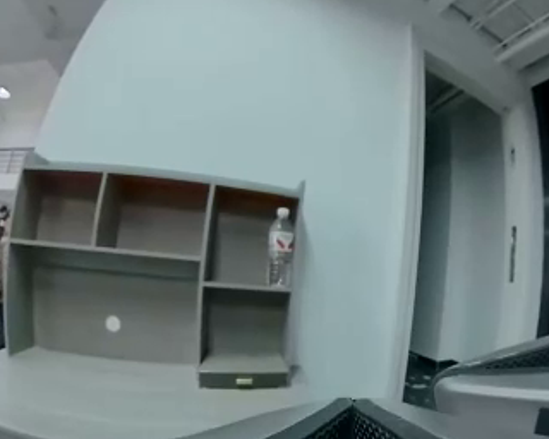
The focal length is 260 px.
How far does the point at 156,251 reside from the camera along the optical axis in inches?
31.33

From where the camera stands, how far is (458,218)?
65.41 inches

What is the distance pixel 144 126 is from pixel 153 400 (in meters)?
0.781

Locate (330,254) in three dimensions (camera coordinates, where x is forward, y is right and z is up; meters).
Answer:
(0.872, 0.189, -0.119)

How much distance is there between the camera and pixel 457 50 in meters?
1.147

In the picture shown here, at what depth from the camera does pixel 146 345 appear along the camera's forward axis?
2.436 feet

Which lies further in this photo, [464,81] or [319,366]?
[464,81]

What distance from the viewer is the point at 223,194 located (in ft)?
2.712

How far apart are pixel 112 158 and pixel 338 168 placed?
0.744m

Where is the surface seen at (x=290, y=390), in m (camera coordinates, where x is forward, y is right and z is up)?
(0.611, 0.025, -0.459)

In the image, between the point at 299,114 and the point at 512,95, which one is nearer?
the point at 299,114

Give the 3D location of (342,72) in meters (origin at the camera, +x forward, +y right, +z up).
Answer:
(0.973, 0.239, 0.592)

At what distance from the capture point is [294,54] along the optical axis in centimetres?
94.9

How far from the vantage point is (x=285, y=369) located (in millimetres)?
654

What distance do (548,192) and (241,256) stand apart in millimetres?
1862

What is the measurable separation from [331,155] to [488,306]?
149.8 centimetres

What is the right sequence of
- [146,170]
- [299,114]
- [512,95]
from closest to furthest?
[146,170]
[299,114]
[512,95]

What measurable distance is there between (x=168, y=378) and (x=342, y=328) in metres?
0.582

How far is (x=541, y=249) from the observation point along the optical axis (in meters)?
1.048

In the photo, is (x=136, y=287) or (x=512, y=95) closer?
(x=136, y=287)

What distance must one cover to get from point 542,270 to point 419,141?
116.2cm

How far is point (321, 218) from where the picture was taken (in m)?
0.885

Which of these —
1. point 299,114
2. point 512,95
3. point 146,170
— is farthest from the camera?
point 512,95
